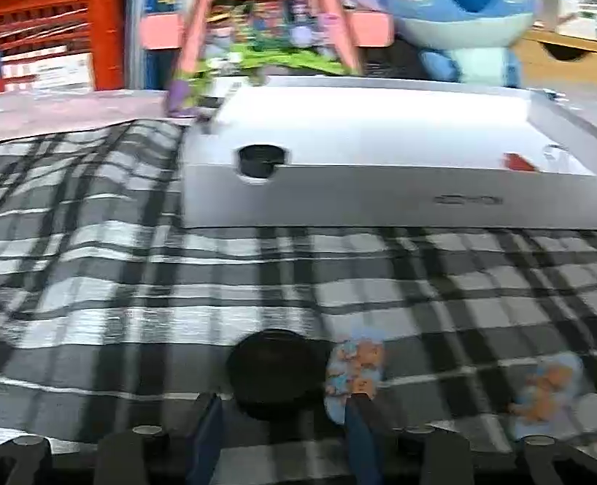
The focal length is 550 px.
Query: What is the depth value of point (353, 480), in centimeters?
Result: around 14.9 cm
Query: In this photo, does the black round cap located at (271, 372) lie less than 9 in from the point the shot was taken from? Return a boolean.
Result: true
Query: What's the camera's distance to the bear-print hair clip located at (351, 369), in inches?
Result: around 7.2 in
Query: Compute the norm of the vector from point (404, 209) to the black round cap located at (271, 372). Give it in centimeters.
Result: around 13.4 cm
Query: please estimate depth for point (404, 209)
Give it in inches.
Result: around 10.9 in
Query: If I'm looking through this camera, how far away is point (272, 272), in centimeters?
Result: around 24.3 cm
